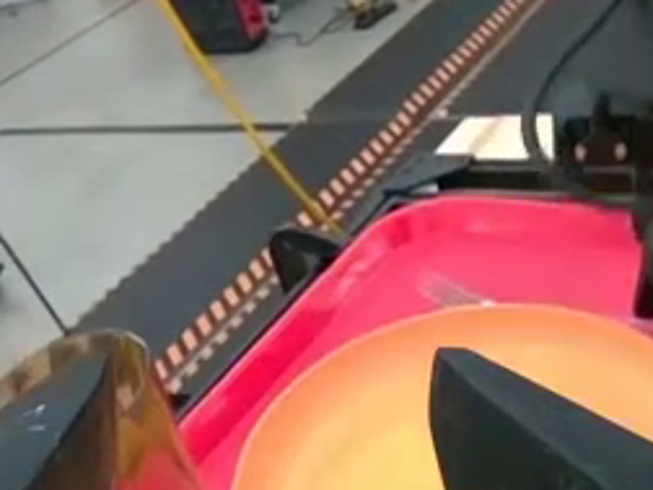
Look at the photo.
> So how far away from us is point <584, 307> in this picture?
2 feet
> depth of point <421, 219>
2 feet
